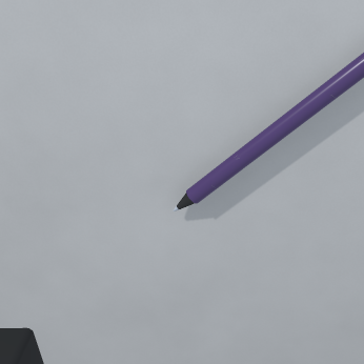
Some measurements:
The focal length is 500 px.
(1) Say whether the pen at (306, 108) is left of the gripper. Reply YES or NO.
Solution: NO
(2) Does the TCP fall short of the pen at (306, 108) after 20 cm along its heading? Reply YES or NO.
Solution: NO
